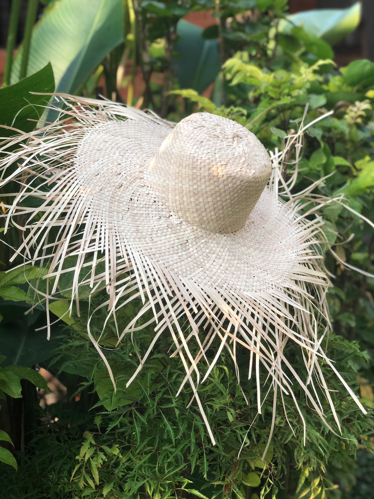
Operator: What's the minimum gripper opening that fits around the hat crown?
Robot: 17.5 cm
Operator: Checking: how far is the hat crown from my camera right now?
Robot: 102.3 cm
